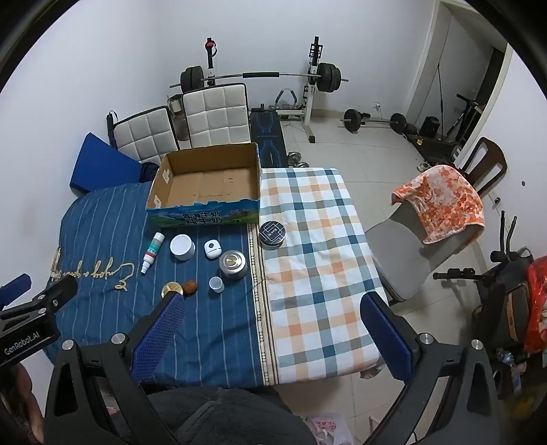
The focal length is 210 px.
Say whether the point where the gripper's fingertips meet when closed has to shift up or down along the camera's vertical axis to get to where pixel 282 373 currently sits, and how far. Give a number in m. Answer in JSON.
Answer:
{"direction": "down", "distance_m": 0.286}

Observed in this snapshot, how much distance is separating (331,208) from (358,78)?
85.26 inches

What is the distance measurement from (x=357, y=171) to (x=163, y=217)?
1.705 metres

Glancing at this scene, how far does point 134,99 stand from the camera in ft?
3.348

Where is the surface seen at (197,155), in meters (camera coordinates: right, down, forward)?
(-0.254, -0.258, 0.649)

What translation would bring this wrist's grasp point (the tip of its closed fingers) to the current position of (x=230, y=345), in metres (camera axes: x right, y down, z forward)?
(-0.099, 0.228, 0.305)

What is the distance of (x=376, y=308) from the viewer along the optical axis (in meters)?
0.094

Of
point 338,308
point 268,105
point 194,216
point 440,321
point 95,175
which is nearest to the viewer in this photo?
point 338,308

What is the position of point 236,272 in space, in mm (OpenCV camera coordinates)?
(-85, 97, 494)

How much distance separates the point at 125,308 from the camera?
454 millimetres

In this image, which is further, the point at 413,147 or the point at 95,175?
the point at 413,147

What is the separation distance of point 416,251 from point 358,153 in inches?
53.06

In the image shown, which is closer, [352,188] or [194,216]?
[194,216]

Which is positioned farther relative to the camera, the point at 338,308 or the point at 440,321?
the point at 440,321

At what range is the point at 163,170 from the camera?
24.12 inches

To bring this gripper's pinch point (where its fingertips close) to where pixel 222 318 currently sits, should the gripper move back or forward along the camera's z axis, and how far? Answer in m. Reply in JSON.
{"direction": "forward", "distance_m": 0.339}

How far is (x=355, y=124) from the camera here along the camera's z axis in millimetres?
1987

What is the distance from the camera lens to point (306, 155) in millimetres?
1824

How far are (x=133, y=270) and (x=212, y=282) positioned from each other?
0.880 ft

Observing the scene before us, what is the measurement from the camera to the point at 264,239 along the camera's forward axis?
1.835 ft

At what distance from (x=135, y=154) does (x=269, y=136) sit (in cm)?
111.5

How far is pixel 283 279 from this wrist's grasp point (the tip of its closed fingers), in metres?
0.406

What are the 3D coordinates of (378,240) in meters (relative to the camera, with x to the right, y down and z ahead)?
(0.512, 0.040, 0.928)

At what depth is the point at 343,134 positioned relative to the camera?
2074 mm

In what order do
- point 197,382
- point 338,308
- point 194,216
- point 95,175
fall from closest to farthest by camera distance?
point 197,382, point 338,308, point 194,216, point 95,175

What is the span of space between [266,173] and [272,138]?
1.155 m

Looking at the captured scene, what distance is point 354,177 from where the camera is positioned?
1713 millimetres
